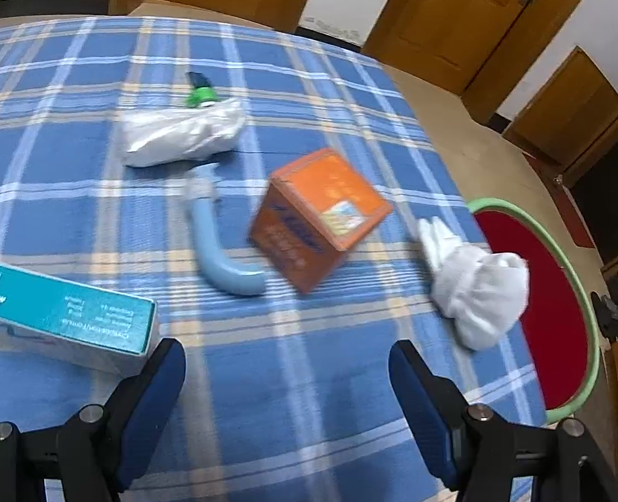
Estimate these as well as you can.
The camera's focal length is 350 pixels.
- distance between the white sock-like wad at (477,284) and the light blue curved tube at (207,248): 14 centimetres
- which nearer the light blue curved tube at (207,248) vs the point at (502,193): The light blue curved tube at (207,248)
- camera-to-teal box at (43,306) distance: 8 centimetres
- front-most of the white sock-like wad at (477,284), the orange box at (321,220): The orange box
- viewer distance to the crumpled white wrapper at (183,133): 17 centimetres
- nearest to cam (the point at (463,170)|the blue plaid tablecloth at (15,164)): The blue plaid tablecloth at (15,164)
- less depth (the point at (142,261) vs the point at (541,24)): The point at (142,261)
